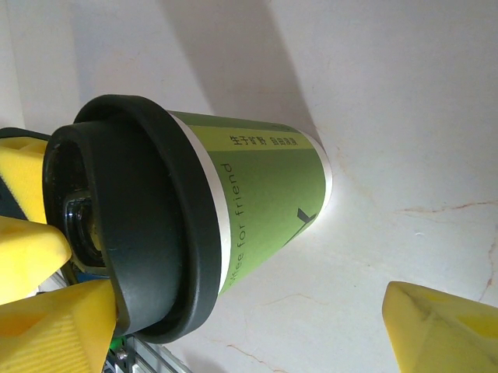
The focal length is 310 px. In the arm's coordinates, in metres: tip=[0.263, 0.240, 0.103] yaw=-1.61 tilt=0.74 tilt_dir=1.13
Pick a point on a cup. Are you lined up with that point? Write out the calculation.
Cup: at (264, 186)
Going straight down, the gripper lands at: (363, 223)
Error right in the image ≈ -0.012 m
Error up in the image ≈ 0.029 m
Image right, in the arm's axes = (cos(yaw), sin(yaw)) = (cos(-1.61), sin(-1.61)) = (-0.039, -0.999)
Image up, in the arm's axes = (-sin(yaw), cos(yaw)) = (0.999, -0.039)
Move = error right * image right + error up * image up = -0.012 * (-0.039, -0.999) + 0.029 * (0.999, -0.039) = (0.029, 0.011) m
Goal = tip + move = (0.263, 0.240) + (0.029, 0.011) = (0.292, 0.251) m
Length of the move = sqrt(0.029^2 + 0.011^2) = 0.031 m
Lined up (within 0.02 m)? 0.031 >= 0.02, so no
